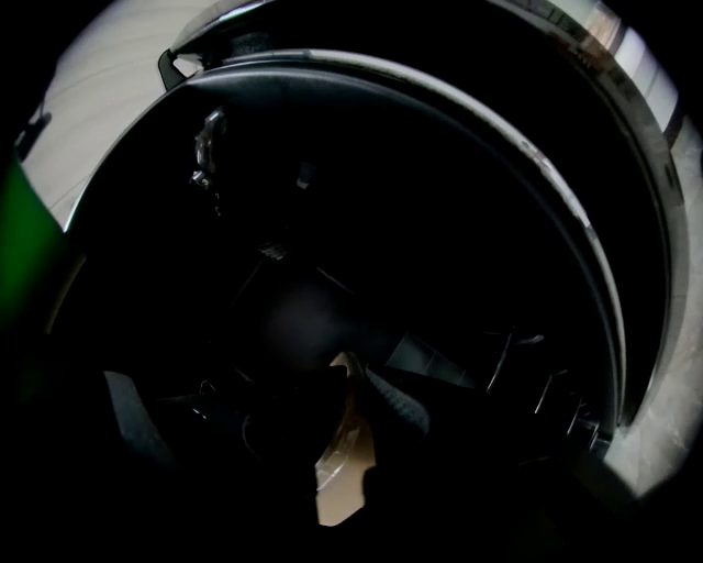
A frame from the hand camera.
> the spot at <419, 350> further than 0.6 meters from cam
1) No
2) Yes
1
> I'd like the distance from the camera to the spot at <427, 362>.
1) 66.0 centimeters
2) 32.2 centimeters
2
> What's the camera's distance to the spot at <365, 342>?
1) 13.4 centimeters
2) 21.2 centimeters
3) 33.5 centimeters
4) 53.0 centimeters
3
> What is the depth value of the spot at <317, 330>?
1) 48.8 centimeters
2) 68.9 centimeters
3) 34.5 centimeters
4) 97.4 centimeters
3
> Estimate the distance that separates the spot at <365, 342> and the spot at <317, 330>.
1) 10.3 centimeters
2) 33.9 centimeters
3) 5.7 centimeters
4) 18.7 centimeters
1
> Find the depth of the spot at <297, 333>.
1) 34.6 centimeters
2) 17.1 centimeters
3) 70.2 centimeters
1
